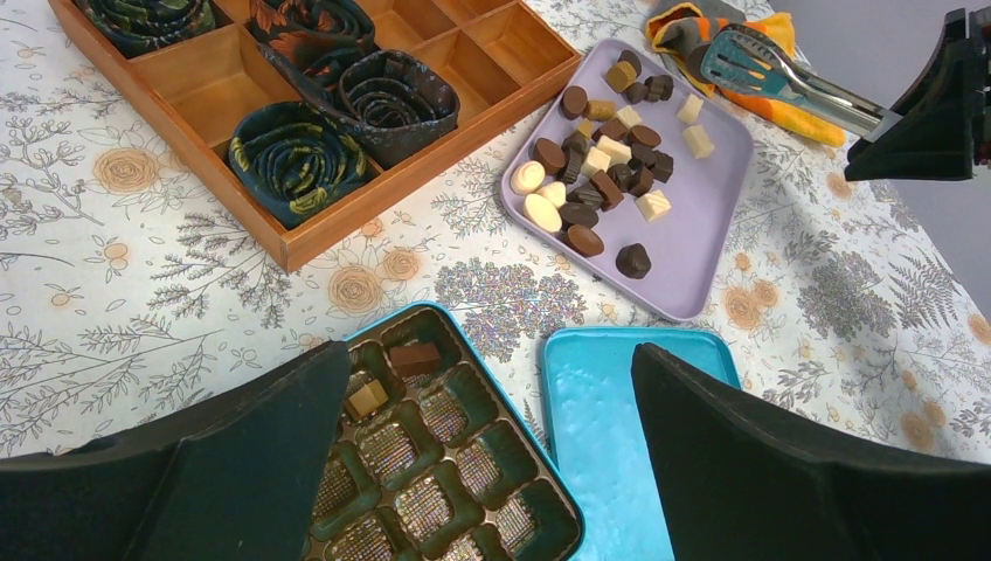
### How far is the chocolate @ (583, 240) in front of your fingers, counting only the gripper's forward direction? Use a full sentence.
The fingertips would draw even with the chocolate @ (583, 240) after a forward move of 22.8 centimeters.

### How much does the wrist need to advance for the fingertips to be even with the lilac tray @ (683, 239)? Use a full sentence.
Ignoring sideways offset, the lilac tray is ahead of the fingertips along the approach axis by 27.5 centimeters.

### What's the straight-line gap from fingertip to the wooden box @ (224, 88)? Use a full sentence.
The straight-line distance between the gripper tips and the wooden box is 37.8 centimeters.

